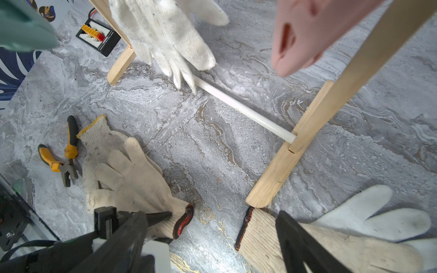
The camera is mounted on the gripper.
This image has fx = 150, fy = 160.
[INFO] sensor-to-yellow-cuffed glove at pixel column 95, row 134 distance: 348mm
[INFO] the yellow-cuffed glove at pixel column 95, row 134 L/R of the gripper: Left
